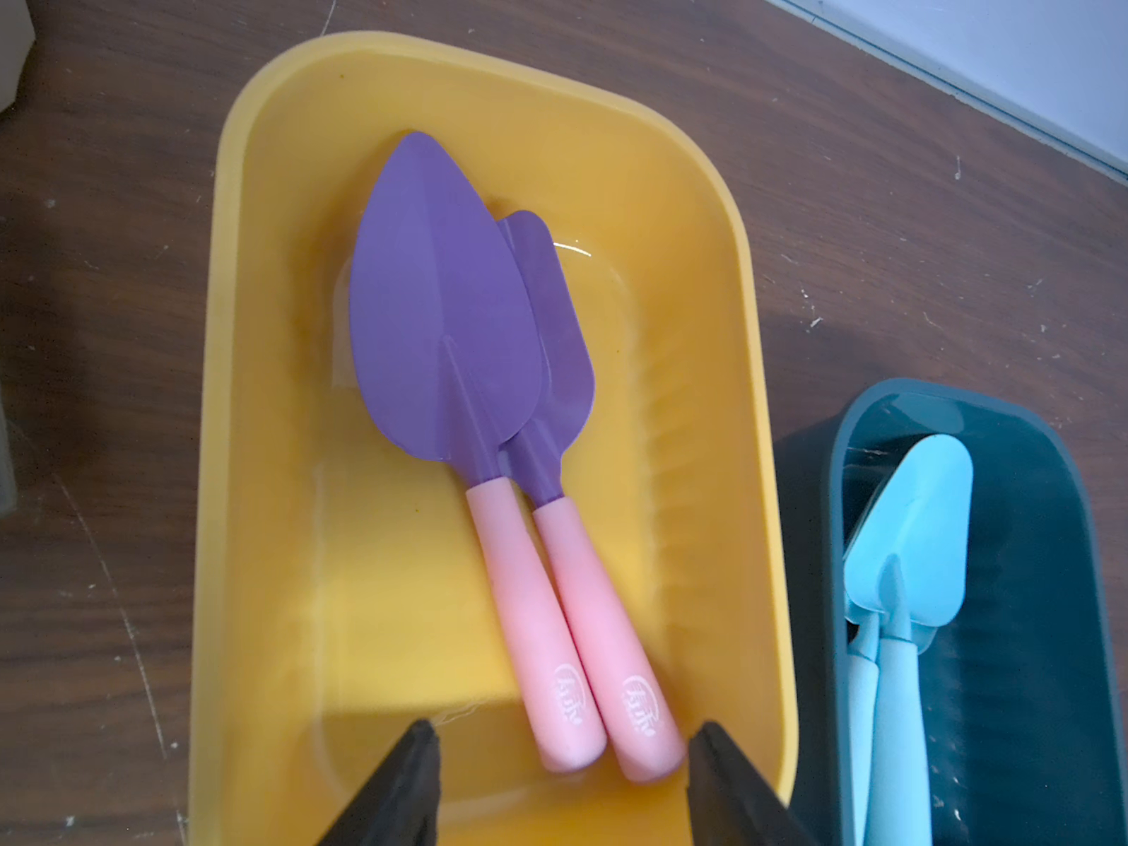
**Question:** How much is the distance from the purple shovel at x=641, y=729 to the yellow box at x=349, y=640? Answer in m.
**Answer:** Roughly 0.106 m

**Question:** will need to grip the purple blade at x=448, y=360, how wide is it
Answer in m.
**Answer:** Roughly 0.063 m

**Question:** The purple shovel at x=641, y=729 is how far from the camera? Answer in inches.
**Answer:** Roughly 6.2 in

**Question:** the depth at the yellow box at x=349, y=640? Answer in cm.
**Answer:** Roughly 17.1 cm

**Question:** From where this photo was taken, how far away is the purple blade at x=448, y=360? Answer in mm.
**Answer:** Roughly 173 mm

